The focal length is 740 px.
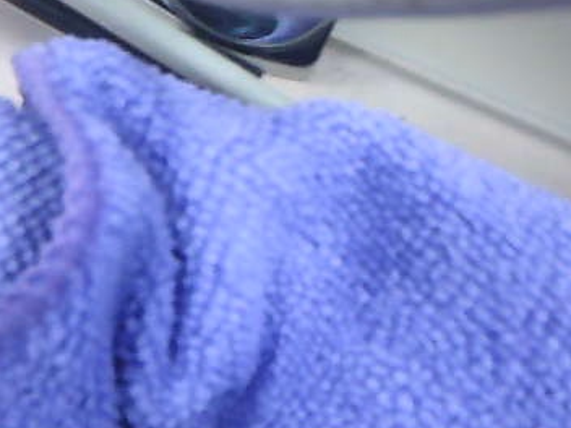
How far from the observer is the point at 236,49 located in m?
0.137

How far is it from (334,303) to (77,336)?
2.9 cm

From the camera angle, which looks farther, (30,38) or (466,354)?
(30,38)

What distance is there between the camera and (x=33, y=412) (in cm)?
7.3

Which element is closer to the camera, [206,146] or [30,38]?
[206,146]

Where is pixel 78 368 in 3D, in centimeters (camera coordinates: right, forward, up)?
(-2.1, 7.5, -1.6)

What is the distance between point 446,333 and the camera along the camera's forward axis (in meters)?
0.082

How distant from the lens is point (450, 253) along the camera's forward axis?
82 mm

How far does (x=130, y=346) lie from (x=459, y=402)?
3.5 cm

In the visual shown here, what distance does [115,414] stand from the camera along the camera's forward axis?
80 millimetres

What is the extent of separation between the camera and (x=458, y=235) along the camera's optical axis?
0.270 ft

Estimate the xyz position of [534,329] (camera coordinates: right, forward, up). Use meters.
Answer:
(0.026, 0.080, -0.012)

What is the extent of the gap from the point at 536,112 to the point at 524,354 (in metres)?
0.085

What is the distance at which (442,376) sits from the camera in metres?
0.081

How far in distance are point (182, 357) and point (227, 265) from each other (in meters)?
0.011

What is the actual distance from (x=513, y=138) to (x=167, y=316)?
9.7cm

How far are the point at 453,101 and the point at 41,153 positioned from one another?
9.5cm

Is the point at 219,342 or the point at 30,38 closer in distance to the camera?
the point at 219,342

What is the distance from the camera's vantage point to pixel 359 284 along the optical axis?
0.279 feet

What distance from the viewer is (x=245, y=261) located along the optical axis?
82 mm

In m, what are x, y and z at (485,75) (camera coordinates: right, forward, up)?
(0.040, 0.150, 0.028)
